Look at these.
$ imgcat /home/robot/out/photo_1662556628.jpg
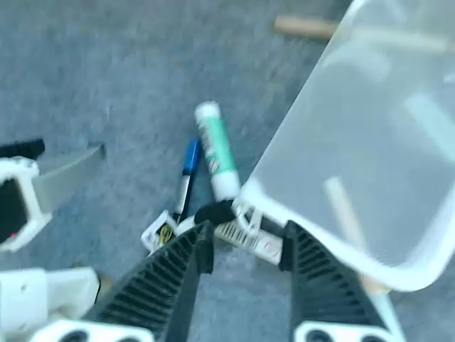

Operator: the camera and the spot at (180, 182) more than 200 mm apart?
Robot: Yep
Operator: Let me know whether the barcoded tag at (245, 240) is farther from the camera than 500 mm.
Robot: Nope
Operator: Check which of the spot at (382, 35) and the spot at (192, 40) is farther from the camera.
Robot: spot at (192, 40)
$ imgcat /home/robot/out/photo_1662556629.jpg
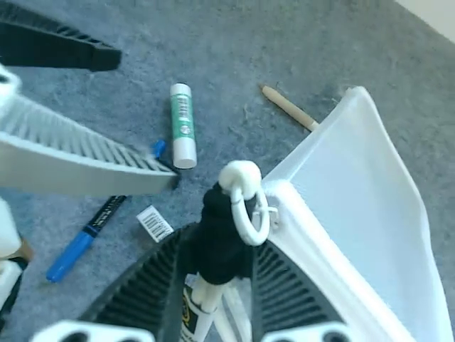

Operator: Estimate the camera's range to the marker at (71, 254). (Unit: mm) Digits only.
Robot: 235
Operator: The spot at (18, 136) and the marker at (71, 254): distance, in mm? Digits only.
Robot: 159
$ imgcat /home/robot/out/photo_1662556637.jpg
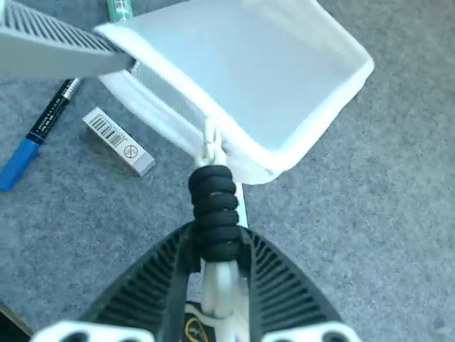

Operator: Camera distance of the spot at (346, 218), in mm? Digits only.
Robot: 273
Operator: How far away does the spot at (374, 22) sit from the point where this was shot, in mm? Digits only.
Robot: 322
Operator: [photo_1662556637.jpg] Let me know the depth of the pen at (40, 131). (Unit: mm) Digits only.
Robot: 234
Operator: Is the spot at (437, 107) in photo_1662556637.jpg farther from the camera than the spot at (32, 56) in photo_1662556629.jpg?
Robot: Yep
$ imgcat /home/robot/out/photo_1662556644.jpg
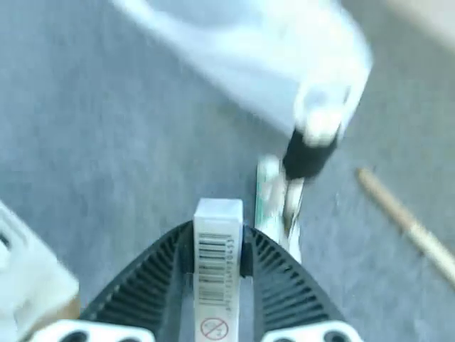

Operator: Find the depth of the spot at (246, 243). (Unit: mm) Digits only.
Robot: 119
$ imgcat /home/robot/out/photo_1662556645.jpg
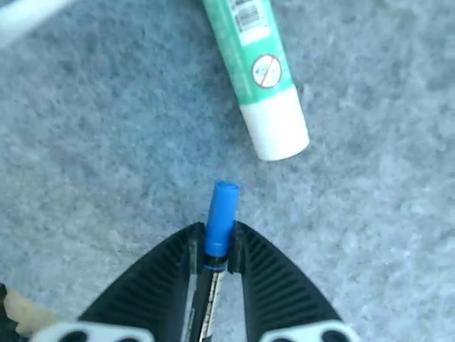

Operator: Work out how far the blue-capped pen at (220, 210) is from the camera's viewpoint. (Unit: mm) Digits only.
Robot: 118
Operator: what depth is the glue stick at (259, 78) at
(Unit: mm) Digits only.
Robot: 101
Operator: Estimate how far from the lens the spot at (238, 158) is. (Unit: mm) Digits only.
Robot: 130
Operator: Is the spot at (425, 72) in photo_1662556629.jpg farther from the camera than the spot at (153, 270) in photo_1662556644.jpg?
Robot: Yep
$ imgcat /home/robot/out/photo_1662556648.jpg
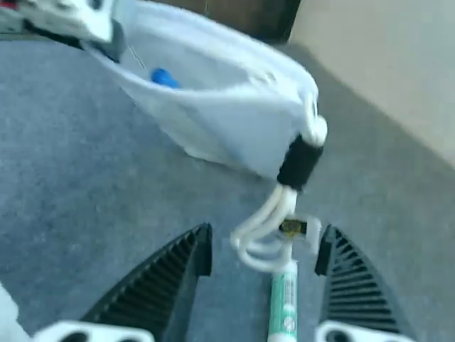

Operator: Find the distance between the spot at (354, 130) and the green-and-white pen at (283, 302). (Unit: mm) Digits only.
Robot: 331
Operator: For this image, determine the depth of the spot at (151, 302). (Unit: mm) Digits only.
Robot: 87
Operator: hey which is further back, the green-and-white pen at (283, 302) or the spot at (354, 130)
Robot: spot at (354, 130)
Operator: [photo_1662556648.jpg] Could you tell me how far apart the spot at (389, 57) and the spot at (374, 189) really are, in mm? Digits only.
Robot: 239
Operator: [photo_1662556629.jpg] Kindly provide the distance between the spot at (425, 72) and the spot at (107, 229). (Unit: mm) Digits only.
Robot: 390
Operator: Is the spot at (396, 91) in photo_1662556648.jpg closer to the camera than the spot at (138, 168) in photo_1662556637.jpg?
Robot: Nope
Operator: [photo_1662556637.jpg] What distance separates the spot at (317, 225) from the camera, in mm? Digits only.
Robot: 267
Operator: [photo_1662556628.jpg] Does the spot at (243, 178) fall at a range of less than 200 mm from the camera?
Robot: Nope
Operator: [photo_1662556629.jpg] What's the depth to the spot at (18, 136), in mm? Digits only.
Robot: 102
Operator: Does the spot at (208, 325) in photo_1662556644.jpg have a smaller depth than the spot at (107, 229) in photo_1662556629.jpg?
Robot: Yep
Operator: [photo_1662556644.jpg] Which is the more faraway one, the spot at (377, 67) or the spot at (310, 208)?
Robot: spot at (377, 67)
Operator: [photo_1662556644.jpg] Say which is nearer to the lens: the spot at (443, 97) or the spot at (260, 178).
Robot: spot at (260, 178)
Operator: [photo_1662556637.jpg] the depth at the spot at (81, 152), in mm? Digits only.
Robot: 241
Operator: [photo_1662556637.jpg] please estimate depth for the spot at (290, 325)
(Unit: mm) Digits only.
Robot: 79
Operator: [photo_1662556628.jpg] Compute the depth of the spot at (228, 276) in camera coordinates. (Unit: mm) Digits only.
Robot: 231
